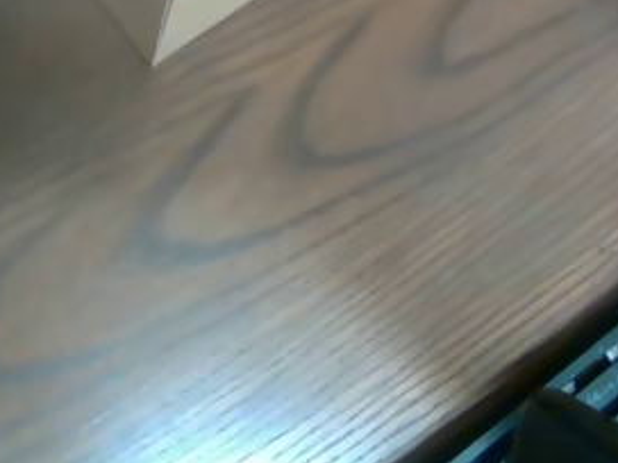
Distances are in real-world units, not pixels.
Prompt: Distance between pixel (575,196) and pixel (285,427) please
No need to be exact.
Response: 21 cm

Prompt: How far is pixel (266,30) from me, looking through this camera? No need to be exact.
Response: 40 cm

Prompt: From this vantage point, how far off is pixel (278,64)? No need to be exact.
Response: 40 cm

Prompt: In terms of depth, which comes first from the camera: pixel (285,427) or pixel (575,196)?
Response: pixel (285,427)

